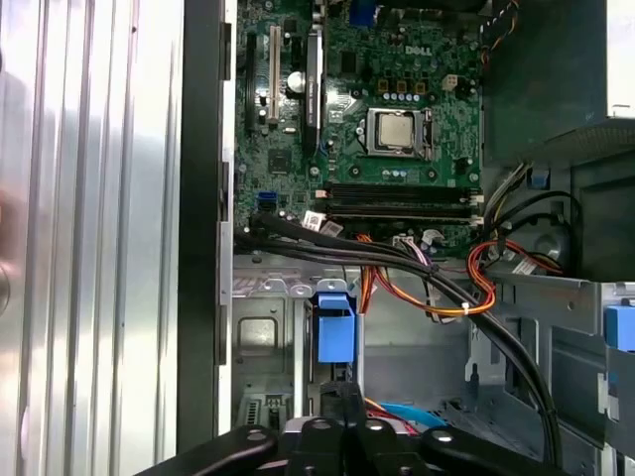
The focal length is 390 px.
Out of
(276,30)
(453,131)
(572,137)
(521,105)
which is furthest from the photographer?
(453,131)

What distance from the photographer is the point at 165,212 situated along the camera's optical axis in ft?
1.207

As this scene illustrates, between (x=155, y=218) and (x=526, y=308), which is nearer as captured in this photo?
(x=526, y=308)

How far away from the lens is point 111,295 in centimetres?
36.1

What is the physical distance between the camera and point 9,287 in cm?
35.1

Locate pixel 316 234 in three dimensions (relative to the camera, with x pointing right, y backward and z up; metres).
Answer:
(-0.001, -0.293, 0.006)

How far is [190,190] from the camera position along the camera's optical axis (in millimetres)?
200

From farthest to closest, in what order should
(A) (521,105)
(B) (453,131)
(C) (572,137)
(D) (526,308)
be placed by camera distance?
1. (B) (453,131)
2. (A) (521,105)
3. (D) (526,308)
4. (C) (572,137)

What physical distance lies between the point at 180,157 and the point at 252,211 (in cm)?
15.5

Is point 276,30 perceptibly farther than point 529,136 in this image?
Yes

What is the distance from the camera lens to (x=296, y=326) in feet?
0.741

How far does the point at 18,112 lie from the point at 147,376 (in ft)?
0.885

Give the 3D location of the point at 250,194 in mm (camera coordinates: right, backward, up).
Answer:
(-61, -358, 44)

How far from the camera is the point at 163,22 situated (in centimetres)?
37.1

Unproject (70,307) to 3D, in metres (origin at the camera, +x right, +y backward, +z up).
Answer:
(-0.227, -0.357, -0.060)

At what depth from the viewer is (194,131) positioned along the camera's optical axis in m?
0.201

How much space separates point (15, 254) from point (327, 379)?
315 millimetres

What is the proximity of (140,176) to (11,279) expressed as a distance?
14.7cm

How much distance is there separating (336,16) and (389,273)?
0.251 meters

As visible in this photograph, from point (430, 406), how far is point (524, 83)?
311 mm

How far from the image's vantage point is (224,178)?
0.209 metres

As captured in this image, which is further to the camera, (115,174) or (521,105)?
(115,174)

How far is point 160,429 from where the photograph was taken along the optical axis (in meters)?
0.362
